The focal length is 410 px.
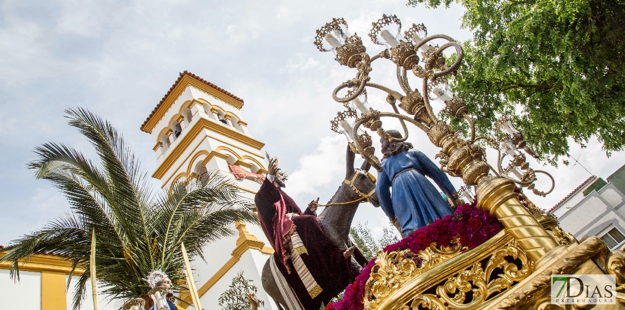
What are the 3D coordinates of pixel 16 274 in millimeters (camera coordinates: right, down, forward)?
(-8048, 3248, 11211)

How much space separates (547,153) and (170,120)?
15.4 m

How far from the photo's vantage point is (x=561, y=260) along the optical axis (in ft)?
7.98

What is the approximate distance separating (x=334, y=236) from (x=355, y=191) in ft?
2.37

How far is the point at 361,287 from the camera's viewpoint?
11.3 feet

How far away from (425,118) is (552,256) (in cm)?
159

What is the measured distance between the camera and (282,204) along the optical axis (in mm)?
6277

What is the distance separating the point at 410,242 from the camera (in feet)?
10.7

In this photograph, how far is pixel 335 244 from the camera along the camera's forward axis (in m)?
5.87

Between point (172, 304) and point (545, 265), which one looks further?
point (172, 304)

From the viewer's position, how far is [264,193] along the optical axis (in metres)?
6.42

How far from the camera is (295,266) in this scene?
18.9ft

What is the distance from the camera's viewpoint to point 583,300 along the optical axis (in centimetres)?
232

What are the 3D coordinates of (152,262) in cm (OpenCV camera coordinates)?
(-254, 171, 658)

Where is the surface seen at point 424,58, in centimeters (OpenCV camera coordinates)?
(108, -93, 400)

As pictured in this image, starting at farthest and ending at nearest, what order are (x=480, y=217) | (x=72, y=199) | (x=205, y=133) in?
1. (x=205, y=133)
2. (x=72, y=199)
3. (x=480, y=217)

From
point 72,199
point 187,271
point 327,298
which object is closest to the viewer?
point 187,271

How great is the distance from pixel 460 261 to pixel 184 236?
5743mm

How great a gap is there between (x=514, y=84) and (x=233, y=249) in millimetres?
9119

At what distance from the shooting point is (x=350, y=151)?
6.25m

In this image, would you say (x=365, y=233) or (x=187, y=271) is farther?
(x=365, y=233)

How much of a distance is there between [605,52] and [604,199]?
14.8 metres
